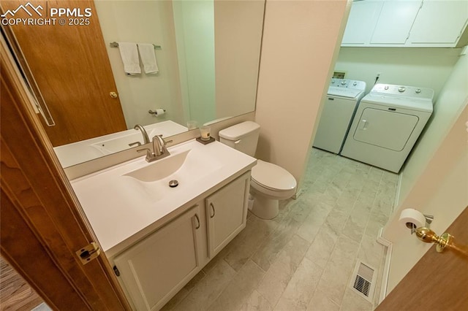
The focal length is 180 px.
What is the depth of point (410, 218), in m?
0.871
